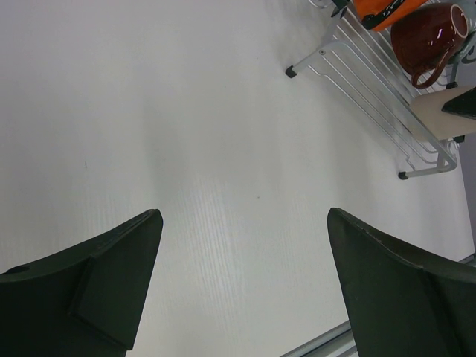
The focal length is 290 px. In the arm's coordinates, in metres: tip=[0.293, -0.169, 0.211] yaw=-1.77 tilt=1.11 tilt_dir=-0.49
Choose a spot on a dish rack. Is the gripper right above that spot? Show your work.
Dish rack: pixel (358, 55)
Where the gripper would land: (157, 221)
Gap right in the image ~ 0.213 m
Gap up in the image ~ 0.203 m
Image right, in the arm's axes = (cos(yaw), sin(yaw)) = (cos(-1.77), sin(-1.77)) = (-0.198, -0.980)
Image up, in the arm's axes = (-sin(yaw), cos(yaw)) = (0.980, -0.198)
Move = gap right * image right + gap up * image up = 0.213 * (-0.198, -0.980) + 0.203 * (0.980, -0.198) = (0.157, -0.249) m
Goal = tip + move = (0.293, -0.169) + (0.157, -0.249) = (0.450, -0.418) m
Length of the move = sqrt(0.157**2 + (-0.249)**2) = 0.294 m
Lined up (within 0.02 m)? 0.294 >= 0.02, so no
